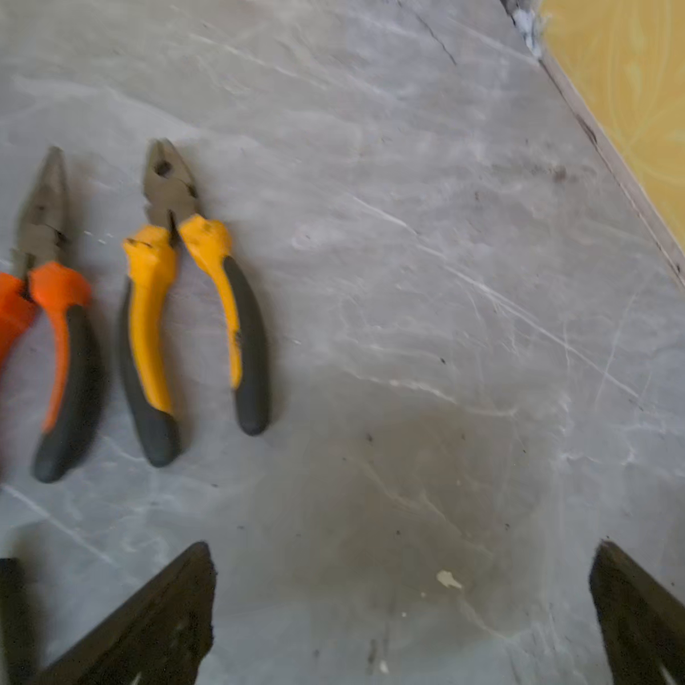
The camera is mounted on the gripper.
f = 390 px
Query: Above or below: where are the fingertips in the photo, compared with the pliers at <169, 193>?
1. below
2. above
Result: 1
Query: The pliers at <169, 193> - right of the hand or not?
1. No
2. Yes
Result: 1
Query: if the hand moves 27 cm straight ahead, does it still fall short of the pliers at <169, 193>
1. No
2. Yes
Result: 1
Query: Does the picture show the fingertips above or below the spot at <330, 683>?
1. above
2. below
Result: 1
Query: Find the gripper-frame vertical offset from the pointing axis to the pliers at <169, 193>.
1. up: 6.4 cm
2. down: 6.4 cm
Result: 1
